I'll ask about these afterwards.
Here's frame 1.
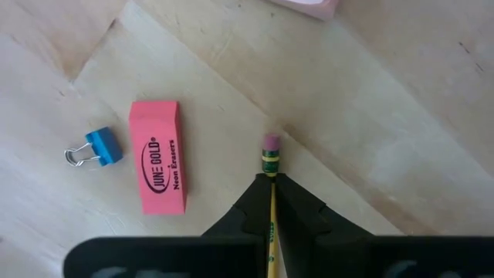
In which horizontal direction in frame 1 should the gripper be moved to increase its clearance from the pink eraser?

right

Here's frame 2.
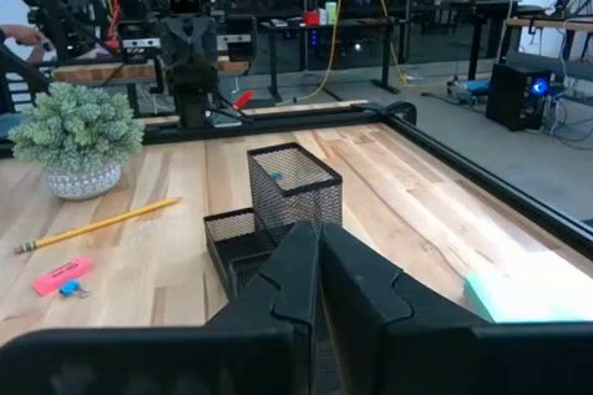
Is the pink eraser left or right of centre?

left

